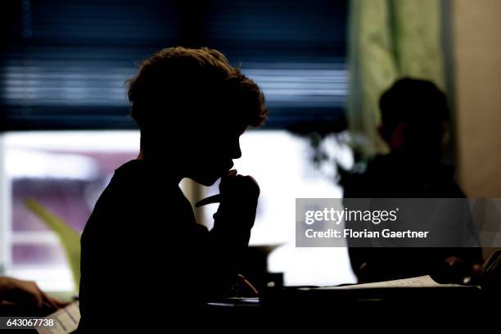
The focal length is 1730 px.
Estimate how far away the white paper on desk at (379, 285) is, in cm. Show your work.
Opposite edges: (314, 288), (463, 285)
True span ≈ 22.7 cm
Apparent span = √((463 − 314)² + (288 − 285)²) = 149 px
Depth = focal length × true span ÷ apparent span = 1730 × 22.7 ÷ 149 = 263.6 cm
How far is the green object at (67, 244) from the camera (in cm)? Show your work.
Opposite edges: (25, 199), (78, 287)
True span ≈ 21.9 cm
Apparent span = √((78 − 25)² + (287 − 199)²) = 103 px
Depth = focal length × true span ÷ apparent span = 1730 × 21.9 ÷ 103 = 367.8 cm
